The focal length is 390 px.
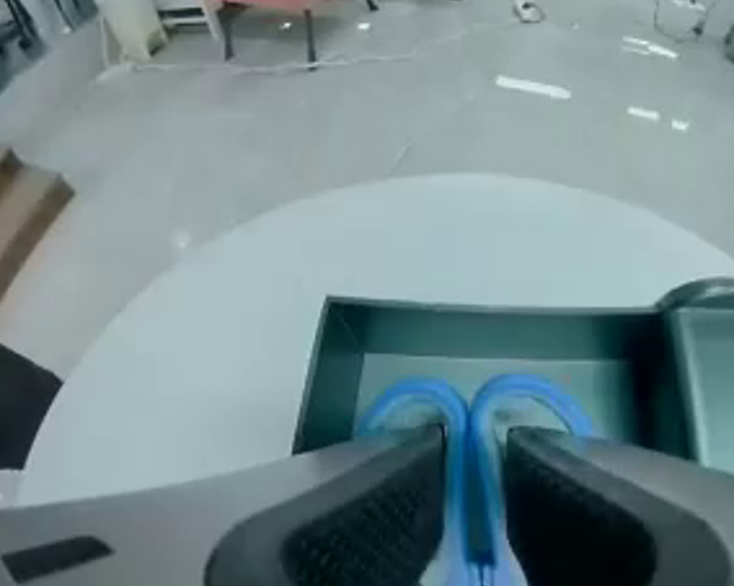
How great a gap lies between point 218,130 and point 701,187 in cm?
184.0

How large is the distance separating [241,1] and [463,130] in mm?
1155

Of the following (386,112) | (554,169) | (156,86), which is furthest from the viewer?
(156,86)

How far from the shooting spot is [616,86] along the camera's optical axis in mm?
1263

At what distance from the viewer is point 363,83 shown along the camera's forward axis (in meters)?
1.486

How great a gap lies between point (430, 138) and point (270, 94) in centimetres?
75.5

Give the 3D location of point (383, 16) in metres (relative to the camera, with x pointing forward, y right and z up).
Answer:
(1.765, 0.017, 1.438)

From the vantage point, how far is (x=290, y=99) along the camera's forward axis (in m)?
1.508

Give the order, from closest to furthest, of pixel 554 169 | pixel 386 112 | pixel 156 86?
pixel 554 169 < pixel 386 112 < pixel 156 86

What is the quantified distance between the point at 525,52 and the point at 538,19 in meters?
0.370

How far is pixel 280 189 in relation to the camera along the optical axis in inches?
50.36

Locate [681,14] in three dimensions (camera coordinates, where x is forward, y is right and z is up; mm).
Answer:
(1513, 1873, 1746)

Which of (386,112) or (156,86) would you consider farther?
(156,86)

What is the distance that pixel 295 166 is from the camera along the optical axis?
1318mm

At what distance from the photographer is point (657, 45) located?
137.1 cm

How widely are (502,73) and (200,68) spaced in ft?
4.844

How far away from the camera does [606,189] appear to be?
3.433 ft

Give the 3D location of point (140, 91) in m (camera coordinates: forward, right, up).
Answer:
(1.780, -1.189, 0.949)

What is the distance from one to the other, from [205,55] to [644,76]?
86.49 inches

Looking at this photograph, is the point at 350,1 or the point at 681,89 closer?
the point at 681,89

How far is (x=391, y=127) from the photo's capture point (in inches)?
52.41

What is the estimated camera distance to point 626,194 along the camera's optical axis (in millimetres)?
1024
